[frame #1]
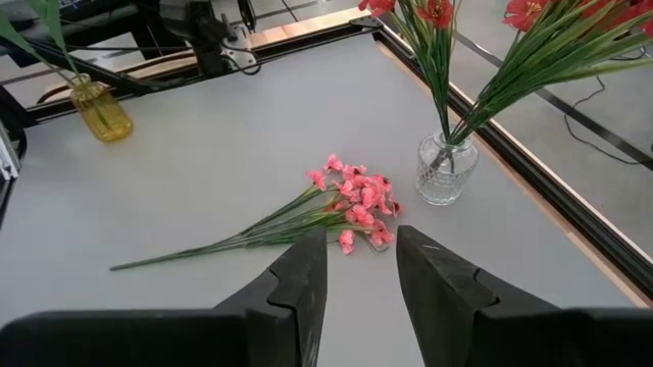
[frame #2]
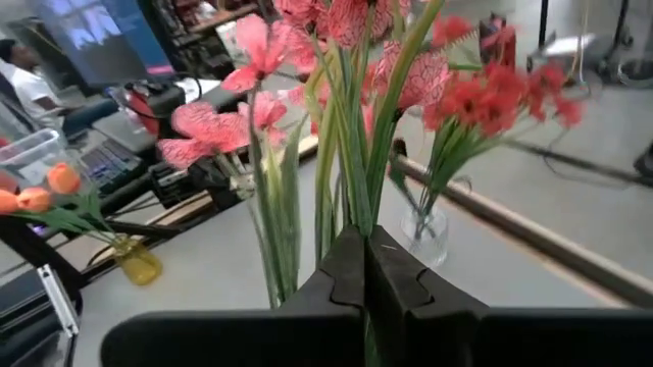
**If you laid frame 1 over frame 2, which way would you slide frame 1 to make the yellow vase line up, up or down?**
down

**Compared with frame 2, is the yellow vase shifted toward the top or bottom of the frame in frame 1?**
top

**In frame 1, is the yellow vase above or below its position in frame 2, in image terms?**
above

